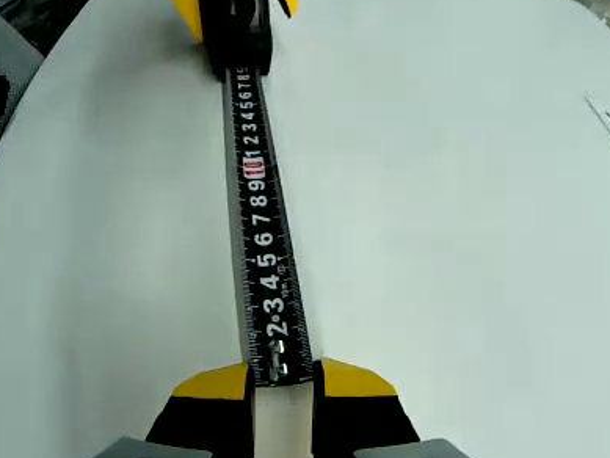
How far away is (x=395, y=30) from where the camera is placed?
241 millimetres

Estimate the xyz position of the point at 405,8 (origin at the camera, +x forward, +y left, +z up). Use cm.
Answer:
(26.4, -10.3, 21.3)

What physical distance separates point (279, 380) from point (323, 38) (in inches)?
9.38

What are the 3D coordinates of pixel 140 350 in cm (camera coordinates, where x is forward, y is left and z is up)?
(12.8, 7.2, -5.5)

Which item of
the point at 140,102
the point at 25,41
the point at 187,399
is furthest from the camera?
the point at 25,41

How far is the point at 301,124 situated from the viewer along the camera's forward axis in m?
0.187

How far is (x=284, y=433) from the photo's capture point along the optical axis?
115mm

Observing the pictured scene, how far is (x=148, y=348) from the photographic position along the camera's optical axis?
0.420ft

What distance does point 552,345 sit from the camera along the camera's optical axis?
12.9 centimetres

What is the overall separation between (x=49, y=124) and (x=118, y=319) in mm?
175

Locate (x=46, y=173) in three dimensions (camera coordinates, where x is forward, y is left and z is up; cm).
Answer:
(17.0, 17.2, 3.3)

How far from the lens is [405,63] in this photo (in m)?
0.219

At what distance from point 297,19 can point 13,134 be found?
267 millimetres

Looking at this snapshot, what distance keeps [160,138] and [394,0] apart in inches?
10.60

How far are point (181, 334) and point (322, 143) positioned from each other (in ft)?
0.404

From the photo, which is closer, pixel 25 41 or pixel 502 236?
pixel 502 236

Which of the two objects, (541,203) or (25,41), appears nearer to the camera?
(541,203)

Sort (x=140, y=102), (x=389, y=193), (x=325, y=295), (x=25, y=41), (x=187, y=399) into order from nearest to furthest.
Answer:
(x=187, y=399) → (x=325, y=295) → (x=389, y=193) → (x=140, y=102) → (x=25, y=41)

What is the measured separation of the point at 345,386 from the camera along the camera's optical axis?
8.9 centimetres

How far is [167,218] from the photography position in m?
0.158

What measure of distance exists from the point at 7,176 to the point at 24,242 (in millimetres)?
71

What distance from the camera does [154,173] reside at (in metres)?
0.170
